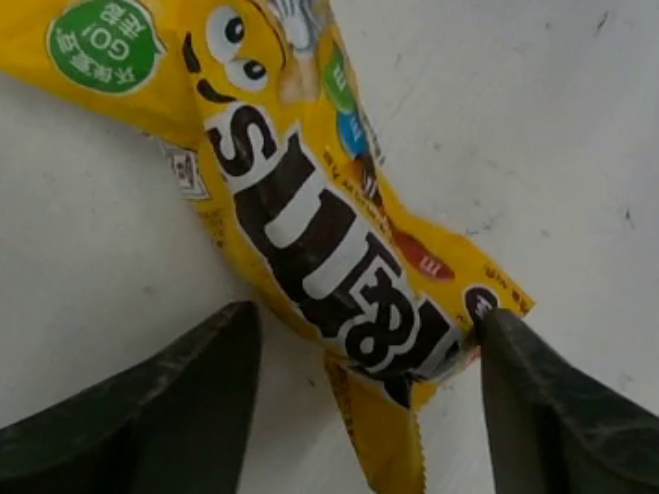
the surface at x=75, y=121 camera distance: 0.137 m
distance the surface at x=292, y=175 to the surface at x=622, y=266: 0.125 m
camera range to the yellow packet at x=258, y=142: 0.119 m
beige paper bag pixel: no beige paper bag visible
